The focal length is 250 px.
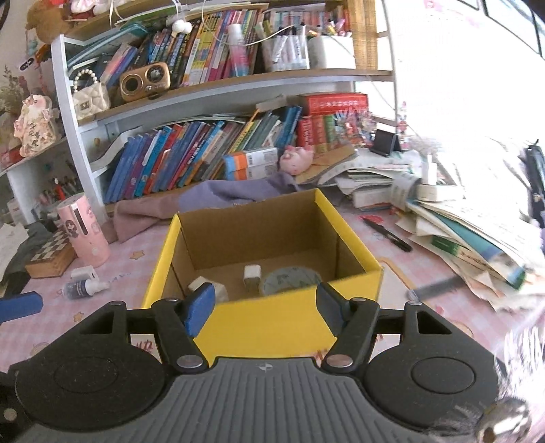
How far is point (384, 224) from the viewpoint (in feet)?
1.637

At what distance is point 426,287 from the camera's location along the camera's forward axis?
33.2 cm

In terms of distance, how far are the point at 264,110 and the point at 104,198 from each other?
580mm

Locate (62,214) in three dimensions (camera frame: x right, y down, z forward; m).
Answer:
(-0.437, -0.026, 0.424)

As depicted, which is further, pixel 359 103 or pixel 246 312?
pixel 359 103

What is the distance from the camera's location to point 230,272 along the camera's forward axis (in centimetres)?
44.1

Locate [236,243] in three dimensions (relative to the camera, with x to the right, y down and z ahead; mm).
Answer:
(-47, 30, 437)

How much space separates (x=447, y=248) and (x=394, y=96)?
492 millimetres

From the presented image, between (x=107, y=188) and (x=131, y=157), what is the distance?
0.466 ft

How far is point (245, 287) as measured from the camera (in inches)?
15.98

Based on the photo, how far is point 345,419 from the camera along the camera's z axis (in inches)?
1.41

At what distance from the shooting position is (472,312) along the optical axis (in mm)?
265

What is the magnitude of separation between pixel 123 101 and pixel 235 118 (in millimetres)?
339

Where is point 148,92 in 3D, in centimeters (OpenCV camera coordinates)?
(-29.7, -34.7, 54.4)

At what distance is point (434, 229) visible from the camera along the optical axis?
389 mm

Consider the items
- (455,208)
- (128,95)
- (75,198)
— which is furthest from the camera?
(128,95)

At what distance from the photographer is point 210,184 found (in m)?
0.649

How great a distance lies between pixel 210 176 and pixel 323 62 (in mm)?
463

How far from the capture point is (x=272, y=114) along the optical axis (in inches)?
27.93

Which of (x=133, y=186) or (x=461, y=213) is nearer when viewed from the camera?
(x=461, y=213)

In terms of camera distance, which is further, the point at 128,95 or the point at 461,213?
the point at 128,95

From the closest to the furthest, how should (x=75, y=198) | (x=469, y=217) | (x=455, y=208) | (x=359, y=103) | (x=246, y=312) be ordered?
1. (x=246, y=312)
2. (x=469, y=217)
3. (x=455, y=208)
4. (x=75, y=198)
5. (x=359, y=103)

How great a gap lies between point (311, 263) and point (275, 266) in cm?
6.2
